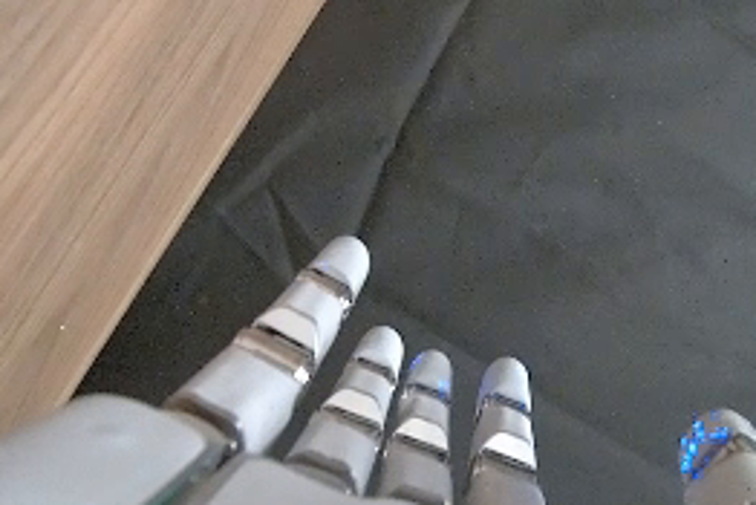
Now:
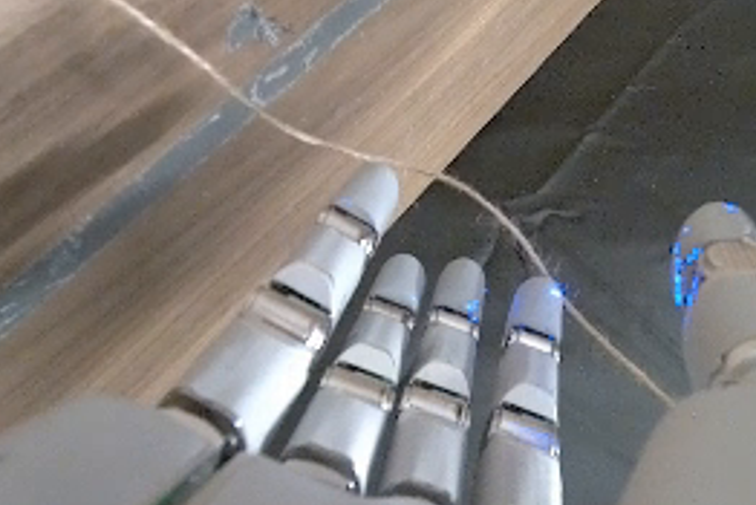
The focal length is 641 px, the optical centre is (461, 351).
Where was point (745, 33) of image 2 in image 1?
out of view
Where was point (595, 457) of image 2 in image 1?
[693, 33]
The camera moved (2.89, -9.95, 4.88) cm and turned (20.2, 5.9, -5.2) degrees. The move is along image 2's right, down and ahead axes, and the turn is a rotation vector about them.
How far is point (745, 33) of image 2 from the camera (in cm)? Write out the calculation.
Match in image 1: out of view, so can't triangulate
Depth by eye: about 68.3 cm
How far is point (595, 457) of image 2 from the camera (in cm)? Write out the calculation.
Match in image 1: (693, 33)
Lens distortion: small, but non-square pixels can throw off triangulation
Depth by eye: about 49.3 cm
